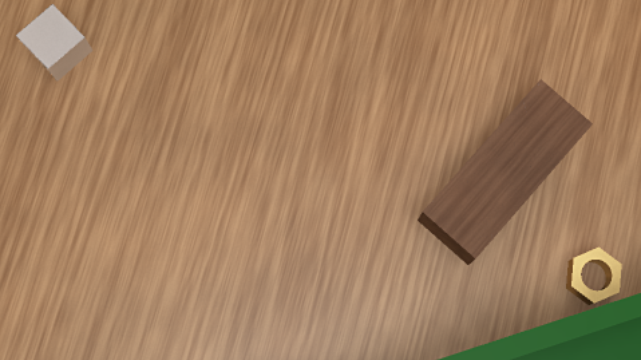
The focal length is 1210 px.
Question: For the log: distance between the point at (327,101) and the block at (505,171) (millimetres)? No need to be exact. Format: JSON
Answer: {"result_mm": 106}

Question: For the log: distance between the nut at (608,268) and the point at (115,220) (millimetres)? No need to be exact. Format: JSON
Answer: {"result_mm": 260}

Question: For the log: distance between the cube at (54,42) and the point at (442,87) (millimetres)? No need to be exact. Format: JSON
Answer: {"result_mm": 207}

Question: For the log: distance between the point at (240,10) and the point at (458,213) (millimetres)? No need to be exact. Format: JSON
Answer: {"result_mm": 167}

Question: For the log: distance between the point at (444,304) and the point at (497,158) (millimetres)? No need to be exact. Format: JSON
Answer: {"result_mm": 82}

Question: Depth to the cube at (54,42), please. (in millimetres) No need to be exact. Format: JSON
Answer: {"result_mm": 638}

